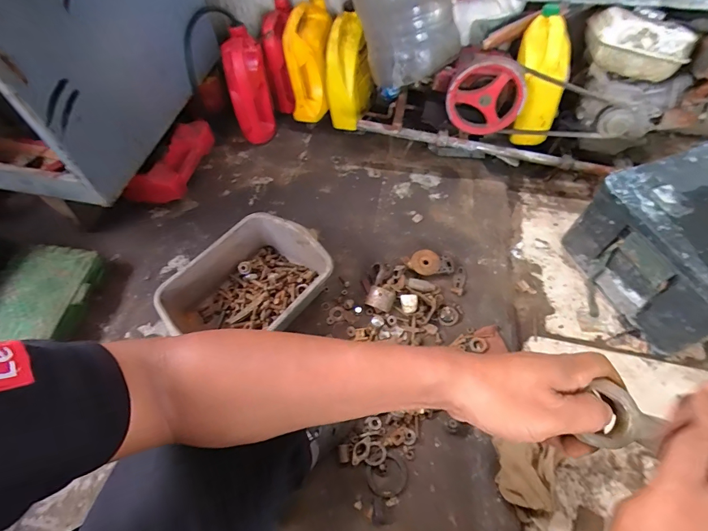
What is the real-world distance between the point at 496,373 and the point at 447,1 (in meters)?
0.883

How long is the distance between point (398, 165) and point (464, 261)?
1.170ft

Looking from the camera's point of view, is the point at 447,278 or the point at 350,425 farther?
the point at 447,278

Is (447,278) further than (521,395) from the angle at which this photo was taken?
Yes

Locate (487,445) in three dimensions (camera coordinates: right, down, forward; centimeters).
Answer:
(25.1, 33.9, 70.6)

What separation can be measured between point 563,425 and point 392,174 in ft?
3.029

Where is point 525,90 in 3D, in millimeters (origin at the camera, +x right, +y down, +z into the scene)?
(400, -408, 879)

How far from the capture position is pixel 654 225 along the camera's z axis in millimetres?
734

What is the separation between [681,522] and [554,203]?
95.4 centimetres

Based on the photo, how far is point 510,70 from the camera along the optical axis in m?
0.843

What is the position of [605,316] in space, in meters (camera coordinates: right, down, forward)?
(0.580, 0.117, 0.869)

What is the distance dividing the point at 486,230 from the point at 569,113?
0.352 metres

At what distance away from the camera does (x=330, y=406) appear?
0.888 feet

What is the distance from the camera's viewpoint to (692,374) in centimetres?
79.8

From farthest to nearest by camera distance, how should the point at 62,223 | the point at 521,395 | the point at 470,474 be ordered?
the point at 62,223, the point at 470,474, the point at 521,395

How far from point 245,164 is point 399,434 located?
0.819 m

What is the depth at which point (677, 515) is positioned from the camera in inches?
8.85

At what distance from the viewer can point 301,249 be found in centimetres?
89.7

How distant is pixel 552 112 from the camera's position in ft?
2.971

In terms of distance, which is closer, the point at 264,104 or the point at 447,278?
the point at 447,278

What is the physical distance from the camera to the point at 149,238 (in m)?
0.944

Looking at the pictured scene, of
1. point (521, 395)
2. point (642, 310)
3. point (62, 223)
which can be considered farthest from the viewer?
point (62, 223)

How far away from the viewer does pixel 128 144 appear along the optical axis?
0.767 meters
